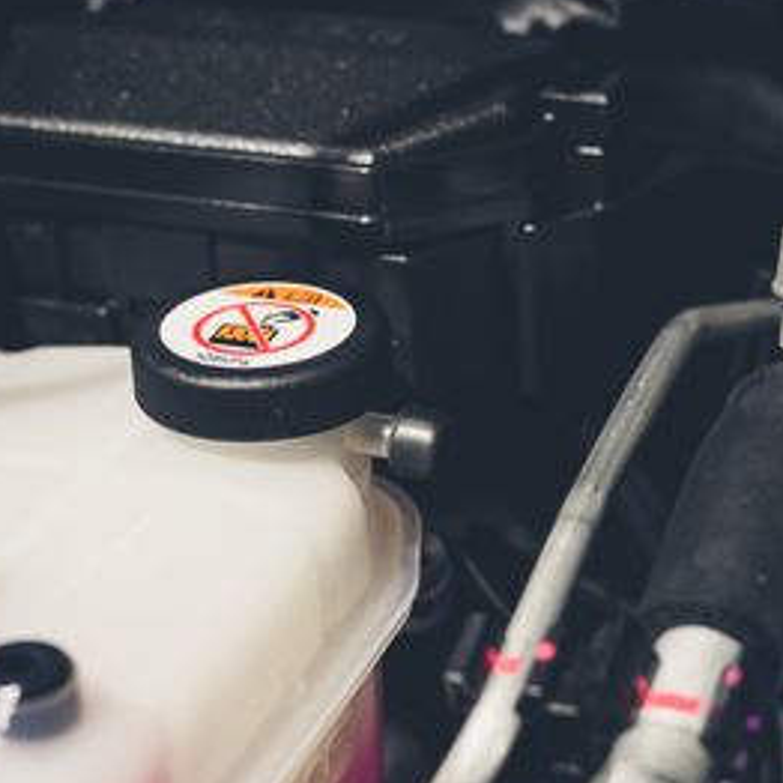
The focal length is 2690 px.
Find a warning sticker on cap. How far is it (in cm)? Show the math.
Position in the image: (258, 324)
Opposite edges: (162, 333), (354, 318)
Span in pixels = sqrt((354 - 162)^2 + (333 - 318)^2) = 193 px
True span: about 4.6 cm
Depth = focal length * true span / span in pixels = 2690 * 4.6 / 193 = 64.1 cm
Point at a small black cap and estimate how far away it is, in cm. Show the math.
Position in the image: (261, 363)
Opposite edges: (135, 369), (387, 357)
Span in pixels = sqrt((387 - 135)^2 + (369 - 357)^2) = 252 px
True span: about 5.9 cm
Depth = focal length * true span / span in pixels = 2690 * 5.9 / 252 = 63.0 cm
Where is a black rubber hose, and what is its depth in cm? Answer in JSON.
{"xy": [760, 500], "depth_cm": 58.7}
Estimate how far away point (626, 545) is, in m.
0.748
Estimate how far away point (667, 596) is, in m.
0.565
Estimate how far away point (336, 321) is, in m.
0.649
